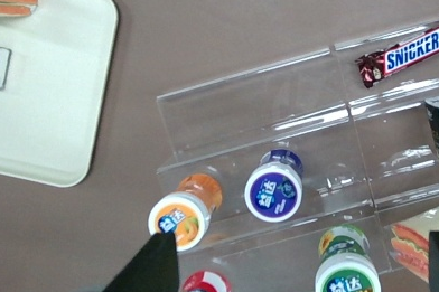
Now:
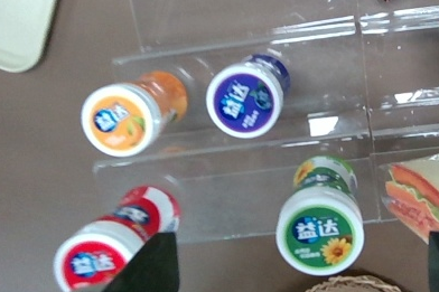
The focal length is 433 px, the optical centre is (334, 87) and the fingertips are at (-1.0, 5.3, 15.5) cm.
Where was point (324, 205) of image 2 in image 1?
[348, 267]
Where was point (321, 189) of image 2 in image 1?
[343, 255]
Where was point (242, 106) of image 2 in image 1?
[272, 198]
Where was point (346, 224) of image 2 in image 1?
[366, 279]
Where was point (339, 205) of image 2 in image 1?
[359, 265]
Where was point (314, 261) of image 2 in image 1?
out of view
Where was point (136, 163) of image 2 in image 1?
[190, 254]
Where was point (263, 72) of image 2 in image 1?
[285, 169]
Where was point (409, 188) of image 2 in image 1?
[409, 242]
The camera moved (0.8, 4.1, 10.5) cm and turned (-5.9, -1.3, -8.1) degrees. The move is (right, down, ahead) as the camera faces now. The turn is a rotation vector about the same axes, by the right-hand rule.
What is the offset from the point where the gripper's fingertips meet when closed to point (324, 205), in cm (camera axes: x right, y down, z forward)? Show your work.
Match in image 1: (348, 267)
Lens distortion: small, but there's too little parallax to triangulate reliably
Estimated depth ≈ 26.9 cm
Right of the camera = (x - centre x) · depth / focal length = (324 - 334) · 26.9 / 433 = -0.6 cm
Down from the camera = (y - centre y) · depth / focal length = (205 - 87) · 26.9 / 433 = 7.3 cm
Offset = (right, down, depth) - fingertips = (-0.6, 7.3, 26.9) - (-1.0, 5.3, 15.5) = (0.4, 2.0, 11.4) cm
Between the fingers? no
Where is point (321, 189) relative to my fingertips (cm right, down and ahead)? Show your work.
Match in image 1: (343, 255)
Lens distortion: small, but there's too little parallax to triangulate reliably
Estimated depth ≈ 28.0 cm
Right of the camera = (x - centre x) · depth / focal length = (321 - 334) · 28.0 / 433 = -0.8 cm
Down from the camera = (y - centre y) · depth / focal length = (189 - 87) · 28.0 / 433 = 6.6 cm
Offset = (right, down, depth) - fingertips = (-0.8, 6.6, 28.0) - (-1.0, 5.3, 15.5) = (0.2, 1.3, 12.5) cm
Between the fingers? no
